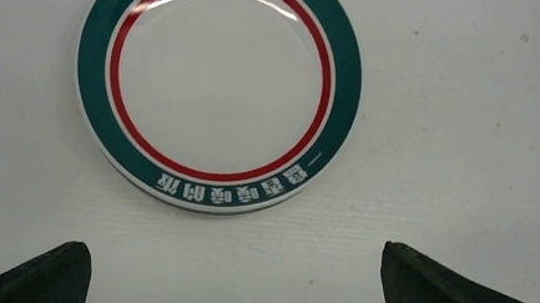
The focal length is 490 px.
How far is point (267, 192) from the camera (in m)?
0.338
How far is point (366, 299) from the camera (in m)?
0.363
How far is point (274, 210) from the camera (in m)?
0.364
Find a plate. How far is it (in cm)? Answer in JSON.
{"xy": [220, 55], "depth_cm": 36.3}
